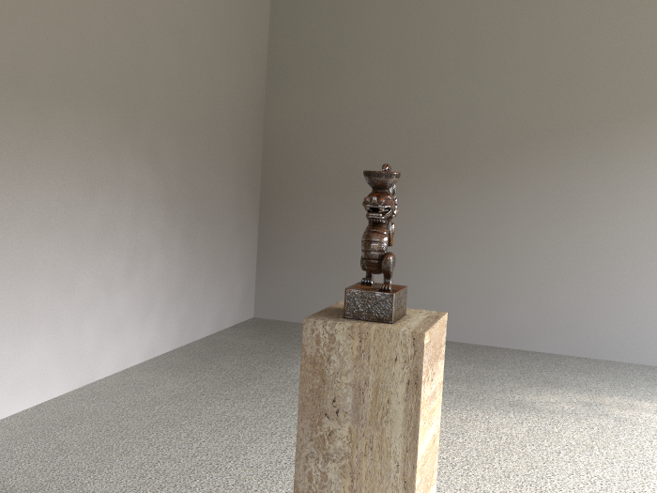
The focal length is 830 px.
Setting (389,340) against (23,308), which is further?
(23,308)

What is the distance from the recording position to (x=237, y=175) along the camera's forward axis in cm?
533

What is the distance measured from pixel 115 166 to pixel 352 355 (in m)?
2.30

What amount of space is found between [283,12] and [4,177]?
2964mm

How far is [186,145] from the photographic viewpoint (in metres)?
4.59

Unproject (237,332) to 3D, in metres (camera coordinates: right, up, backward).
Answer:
(-0.57, -0.54, -5.24)

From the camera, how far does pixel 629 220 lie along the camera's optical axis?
5082 mm

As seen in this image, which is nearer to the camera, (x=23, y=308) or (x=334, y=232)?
(x=23, y=308)

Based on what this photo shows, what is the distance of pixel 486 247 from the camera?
17.5 feet

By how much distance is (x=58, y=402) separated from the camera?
11.5 feet

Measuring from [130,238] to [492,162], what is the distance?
2.38 metres

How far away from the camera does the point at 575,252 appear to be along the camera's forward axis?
17.0 ft

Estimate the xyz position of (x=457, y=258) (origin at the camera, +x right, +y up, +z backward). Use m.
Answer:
(0.82, -0.08, -5.38)

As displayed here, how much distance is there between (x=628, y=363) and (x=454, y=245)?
4.02 ft

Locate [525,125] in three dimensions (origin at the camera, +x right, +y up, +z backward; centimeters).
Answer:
(121, 75, -521)

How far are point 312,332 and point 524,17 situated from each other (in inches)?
149

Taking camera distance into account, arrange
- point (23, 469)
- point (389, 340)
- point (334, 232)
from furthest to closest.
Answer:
point (334, 232) → point (23, 469) → point (389, 340)

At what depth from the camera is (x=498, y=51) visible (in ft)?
17.1

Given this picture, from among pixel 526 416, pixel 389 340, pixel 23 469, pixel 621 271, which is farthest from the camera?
pixel 621 271

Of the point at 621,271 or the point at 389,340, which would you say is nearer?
the point at 389,340

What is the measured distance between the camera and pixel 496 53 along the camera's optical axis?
206 inches

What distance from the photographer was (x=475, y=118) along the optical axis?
5290 mm

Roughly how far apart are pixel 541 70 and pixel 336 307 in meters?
3.48
